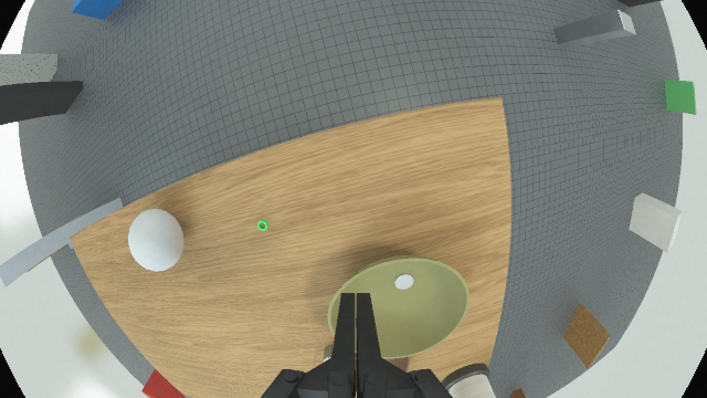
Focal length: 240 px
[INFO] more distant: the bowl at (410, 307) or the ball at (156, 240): The bowl
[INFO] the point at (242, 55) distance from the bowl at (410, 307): 1080 millimeters
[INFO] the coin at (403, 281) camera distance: 232 millimeters
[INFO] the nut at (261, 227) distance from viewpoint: 216 millimeters
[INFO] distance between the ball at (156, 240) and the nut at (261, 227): 108 millimeters
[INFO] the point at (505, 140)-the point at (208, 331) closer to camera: The point at (505, 140)
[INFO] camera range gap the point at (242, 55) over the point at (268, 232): 598 millimeters
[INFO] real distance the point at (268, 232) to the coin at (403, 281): 144 millimeters
